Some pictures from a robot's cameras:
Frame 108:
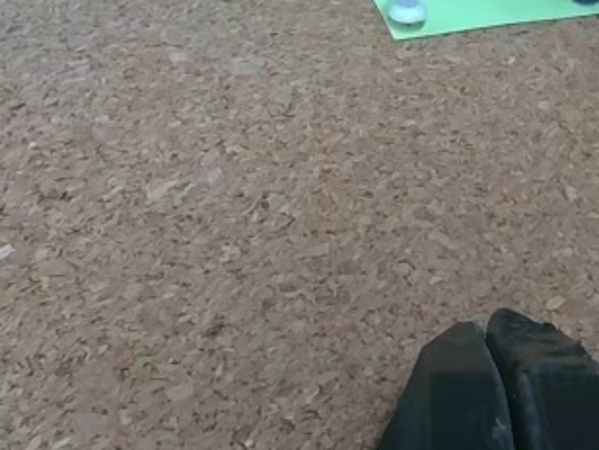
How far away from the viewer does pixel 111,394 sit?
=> roughly 10.3 cm
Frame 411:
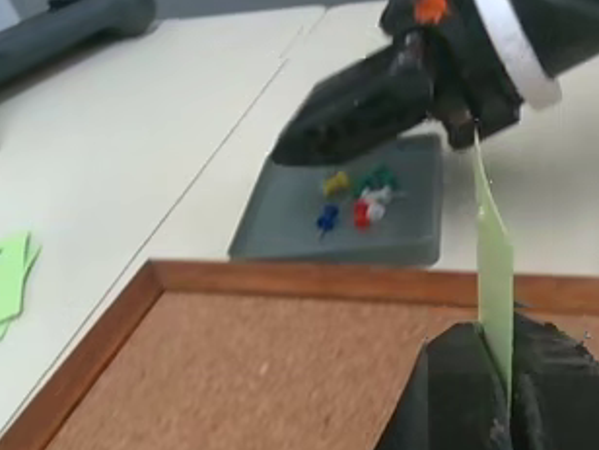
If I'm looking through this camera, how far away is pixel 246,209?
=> roughly 36.2 cm
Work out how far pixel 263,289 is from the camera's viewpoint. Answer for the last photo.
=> roughly 30.3 cm
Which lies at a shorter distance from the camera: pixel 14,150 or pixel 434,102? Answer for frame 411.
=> pixel 434,102
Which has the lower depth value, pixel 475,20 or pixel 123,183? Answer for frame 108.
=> pixel 123,183
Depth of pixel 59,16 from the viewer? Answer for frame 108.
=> roughly 16.4 cm
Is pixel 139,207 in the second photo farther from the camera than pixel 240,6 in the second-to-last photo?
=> yes
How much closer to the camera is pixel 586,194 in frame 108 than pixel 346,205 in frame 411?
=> 22.6 cm
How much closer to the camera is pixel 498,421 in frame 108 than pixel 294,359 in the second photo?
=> 19.7 cm
